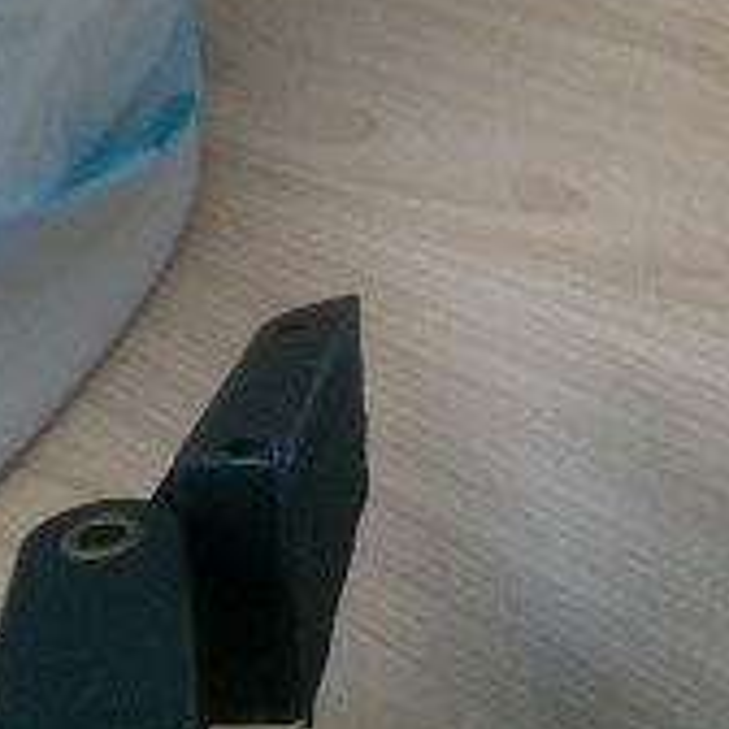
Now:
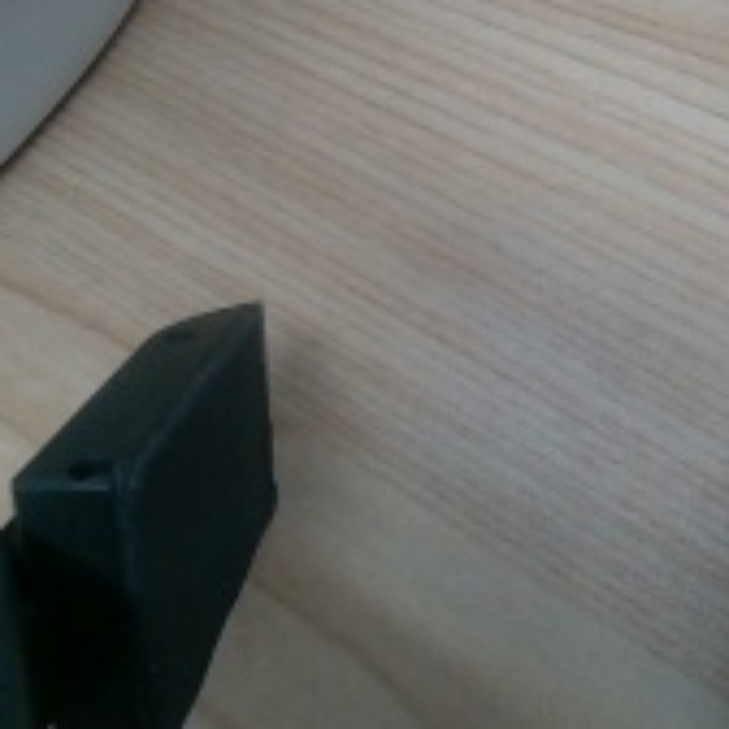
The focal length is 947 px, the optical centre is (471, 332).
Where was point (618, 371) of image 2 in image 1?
[540, 535]
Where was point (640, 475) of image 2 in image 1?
[556, 616]
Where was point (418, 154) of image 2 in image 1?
[388, 368]
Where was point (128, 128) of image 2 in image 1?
[166, 357]
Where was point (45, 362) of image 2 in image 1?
hidden
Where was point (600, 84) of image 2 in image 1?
[529, 305]
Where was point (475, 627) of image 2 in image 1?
out of view
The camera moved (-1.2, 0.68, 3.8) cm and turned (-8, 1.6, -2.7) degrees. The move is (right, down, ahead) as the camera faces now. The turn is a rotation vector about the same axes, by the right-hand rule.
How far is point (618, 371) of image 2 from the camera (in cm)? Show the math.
In image 1: (540, 535)
Lens distortion: small
Corrected for the turn = (540, 535) rotated by (8, -1.6, 2.7) degrees = (506, 402)
Disparity in x = 506 - 618 = -112 px
Pixels from centre = 506 - 471 = 35 px
Depth = (focal length · move right - pixels from centre · move ahead) / disparity = (947 · (-1.2) - 35 · 3.8) / (-112) = (-1136.4 - 133) / (-112) = -1269.4 / (-112) = 11.3 cm
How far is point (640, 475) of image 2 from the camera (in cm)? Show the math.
In image 1: (556, 616)
Lens distortion: small
Corrected for the turn = (556, 616) rotated by (8, -1.6, 2.7) degrees = (517, 479)
Disparity in x = 517 - 640 = -123 px
Pixels from centre = 517 - 471 = 46 px
Depth = (focal length · move right - pixels from centre · move ahead) / disparity = (947 · (-1.2) - 46 · 3.8) / (-123) = (-1136.4 - 174.8) / (-123) = -1311.2 / (-123) = 10.7 cm
